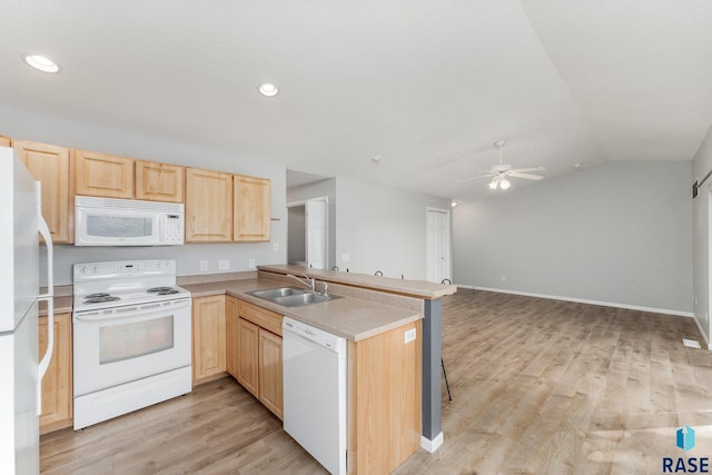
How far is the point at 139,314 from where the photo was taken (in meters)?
2.38

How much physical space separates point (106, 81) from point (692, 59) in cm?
455

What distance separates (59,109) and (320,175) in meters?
3.01

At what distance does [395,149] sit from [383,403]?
3300 millimetres

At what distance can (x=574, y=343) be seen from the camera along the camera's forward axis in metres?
4.12

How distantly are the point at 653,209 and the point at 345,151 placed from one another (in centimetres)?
631

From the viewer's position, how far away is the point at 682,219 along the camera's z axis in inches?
221

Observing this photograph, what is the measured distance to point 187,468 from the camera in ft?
6.08

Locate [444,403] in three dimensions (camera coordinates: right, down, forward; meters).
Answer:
(0.78, 1.46, 2.61)

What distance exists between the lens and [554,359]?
3543 millimetres

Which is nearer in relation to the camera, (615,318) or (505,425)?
(505,425)

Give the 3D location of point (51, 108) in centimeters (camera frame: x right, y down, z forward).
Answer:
(-256, -108, 250)

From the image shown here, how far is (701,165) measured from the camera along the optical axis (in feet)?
14.6

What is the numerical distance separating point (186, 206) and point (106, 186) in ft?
2.04

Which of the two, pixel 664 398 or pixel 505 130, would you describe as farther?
pixel 505 130

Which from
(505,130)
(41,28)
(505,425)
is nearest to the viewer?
(41,28)

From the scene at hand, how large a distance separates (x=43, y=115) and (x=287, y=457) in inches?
136

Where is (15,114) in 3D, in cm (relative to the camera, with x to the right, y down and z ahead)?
(-285, -103, 248)

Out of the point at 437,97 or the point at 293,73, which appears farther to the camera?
the point at 437,97

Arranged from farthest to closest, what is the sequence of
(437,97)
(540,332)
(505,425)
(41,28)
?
(540,332) > (437,97) > (505,425) > (41,28)

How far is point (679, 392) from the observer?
2.80m

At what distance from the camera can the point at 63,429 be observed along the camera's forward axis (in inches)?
86.7

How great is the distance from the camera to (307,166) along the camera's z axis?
14.2 ft
